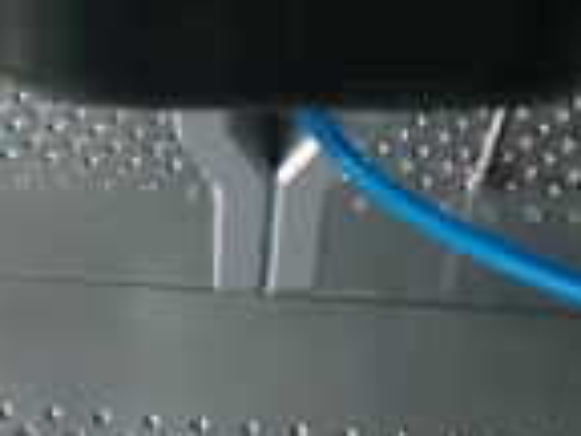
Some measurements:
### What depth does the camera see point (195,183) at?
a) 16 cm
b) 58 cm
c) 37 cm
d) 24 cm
b)

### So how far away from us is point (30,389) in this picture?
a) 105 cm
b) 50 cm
b)

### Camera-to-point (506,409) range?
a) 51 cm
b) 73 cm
a)

